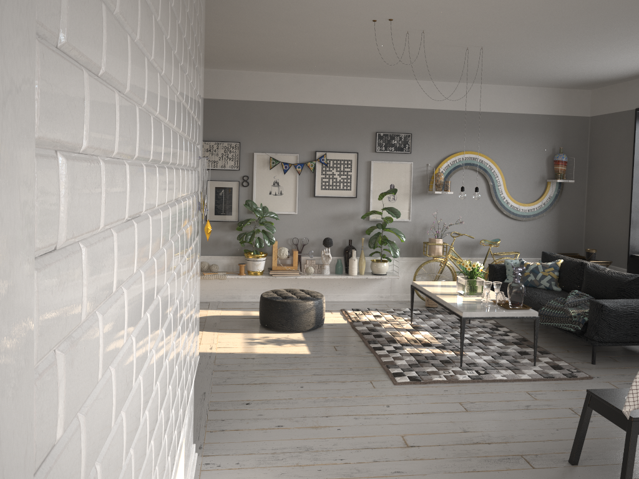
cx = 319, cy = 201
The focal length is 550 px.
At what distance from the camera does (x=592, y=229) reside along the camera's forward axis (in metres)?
7.74

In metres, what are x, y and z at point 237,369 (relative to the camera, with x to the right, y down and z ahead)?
(-0.70, 1.43, 4.70)

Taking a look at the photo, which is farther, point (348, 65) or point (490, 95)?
point (490, 95)

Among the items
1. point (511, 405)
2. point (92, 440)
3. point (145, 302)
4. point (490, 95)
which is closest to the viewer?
point (92, 440)

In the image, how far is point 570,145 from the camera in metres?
7.82

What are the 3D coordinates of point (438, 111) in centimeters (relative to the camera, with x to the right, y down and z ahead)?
(162, -122, 752)

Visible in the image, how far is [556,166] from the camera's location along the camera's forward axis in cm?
766

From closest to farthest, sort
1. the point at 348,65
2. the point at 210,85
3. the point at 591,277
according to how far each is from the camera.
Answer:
the point at 591,277 < the point at 348,65 < the point at 210,85

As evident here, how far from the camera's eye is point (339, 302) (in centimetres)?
735

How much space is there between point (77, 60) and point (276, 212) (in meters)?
6.53

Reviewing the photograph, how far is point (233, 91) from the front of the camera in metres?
7.11

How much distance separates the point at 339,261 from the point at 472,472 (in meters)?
4.21

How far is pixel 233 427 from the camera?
3612 millimetres

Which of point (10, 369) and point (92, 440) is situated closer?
point (10, 369)

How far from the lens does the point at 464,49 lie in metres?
5.64

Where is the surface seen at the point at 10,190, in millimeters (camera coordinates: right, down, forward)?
(-286, -10, 512)

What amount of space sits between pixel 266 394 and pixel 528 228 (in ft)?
16.6

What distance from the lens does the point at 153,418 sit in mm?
1442

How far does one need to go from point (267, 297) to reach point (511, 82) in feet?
14.3

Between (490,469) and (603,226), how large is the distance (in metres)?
5.34

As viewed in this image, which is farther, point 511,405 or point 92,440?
point 511,405

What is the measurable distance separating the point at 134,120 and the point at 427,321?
575 cm

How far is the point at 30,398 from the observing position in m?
0.57
